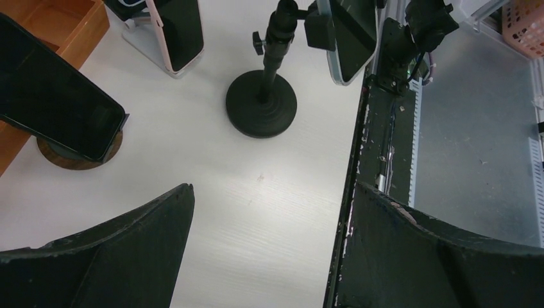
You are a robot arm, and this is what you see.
With respect to the fingers, the wooden disc is located on the left.
For alignment with the phone seen at (55, 105), the direction of travel is left.
The forward offset of the wooden disc from the gripper's fingertips along the approach axis is 12.9 centimetres.
